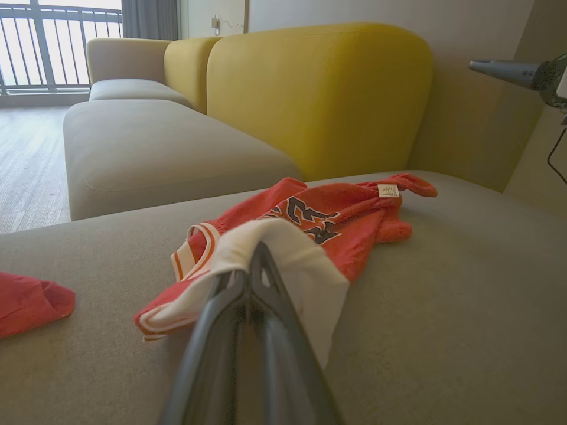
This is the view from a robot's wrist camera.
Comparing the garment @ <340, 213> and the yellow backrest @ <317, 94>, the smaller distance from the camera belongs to the garment.
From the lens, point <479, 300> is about 0.317 m away.
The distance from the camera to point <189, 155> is 0.681 m.
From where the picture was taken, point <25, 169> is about 1.230 m away.
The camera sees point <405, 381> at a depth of 0.228 m.
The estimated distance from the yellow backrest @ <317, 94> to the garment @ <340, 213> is 0.473 m.
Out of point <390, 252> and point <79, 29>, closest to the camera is point <390, 252>.
